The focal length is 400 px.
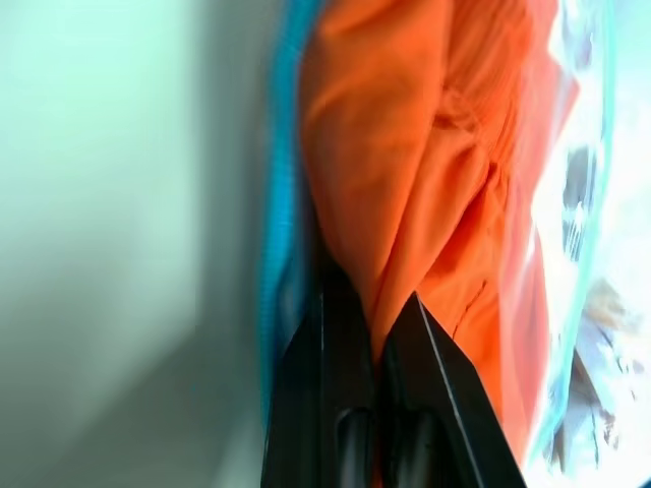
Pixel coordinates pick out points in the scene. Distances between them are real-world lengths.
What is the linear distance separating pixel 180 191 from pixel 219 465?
2.19 inches

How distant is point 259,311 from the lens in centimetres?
8.3

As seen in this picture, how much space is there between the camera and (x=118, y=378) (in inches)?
2.69

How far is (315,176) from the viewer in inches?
2.89

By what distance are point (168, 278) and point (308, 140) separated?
1.40 inches

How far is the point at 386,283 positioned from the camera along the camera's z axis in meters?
0.068

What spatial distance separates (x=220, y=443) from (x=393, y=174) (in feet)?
0.208

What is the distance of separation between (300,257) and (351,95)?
3.2cm

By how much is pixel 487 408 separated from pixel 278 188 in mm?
51

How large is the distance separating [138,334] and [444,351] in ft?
0.170

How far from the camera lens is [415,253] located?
7.2cm

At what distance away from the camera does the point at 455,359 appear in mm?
65

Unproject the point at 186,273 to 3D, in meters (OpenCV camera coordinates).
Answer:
(-0.024, 0.006, 0.073)

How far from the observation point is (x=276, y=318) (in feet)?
0.265

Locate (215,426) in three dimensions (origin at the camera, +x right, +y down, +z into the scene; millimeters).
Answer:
(-21, 37, 80)

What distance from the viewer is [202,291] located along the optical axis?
0.076 metres

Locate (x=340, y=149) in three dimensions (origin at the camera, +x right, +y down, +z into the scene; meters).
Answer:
(0.004, -0.016, 0.070)

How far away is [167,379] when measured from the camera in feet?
0.242
